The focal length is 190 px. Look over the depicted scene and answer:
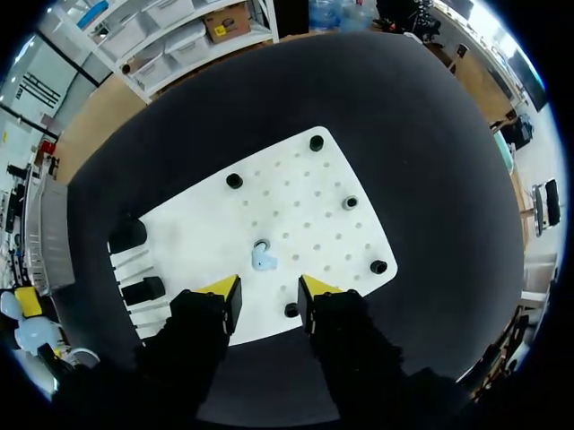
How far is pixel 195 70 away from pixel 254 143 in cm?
154.6

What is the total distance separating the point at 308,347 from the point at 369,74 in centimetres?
32.5

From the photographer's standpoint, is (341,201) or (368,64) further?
(368,64)

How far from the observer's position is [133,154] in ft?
0.659

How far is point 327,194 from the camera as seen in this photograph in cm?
15.7

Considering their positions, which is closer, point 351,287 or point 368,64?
point 351,287

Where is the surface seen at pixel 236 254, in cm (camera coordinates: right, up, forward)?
(-3.4, -3.9, 15.6)

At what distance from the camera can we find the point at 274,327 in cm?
14.2

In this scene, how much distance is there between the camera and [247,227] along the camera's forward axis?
15.9cm

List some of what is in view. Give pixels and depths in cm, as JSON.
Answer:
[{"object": "pale blue earbud", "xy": [263, 261], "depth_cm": 12.4}]

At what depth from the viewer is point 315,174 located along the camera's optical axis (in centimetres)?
16.1

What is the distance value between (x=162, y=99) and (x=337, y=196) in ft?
0.902

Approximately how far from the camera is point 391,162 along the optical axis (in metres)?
0.161

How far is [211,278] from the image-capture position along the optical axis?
0.509ft

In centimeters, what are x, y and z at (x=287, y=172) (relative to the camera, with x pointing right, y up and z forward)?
(1.0, 3.2, 16.4)

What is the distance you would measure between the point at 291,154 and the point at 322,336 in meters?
0.145

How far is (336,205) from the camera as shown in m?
0.154

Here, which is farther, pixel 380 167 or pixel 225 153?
pixel 225 153
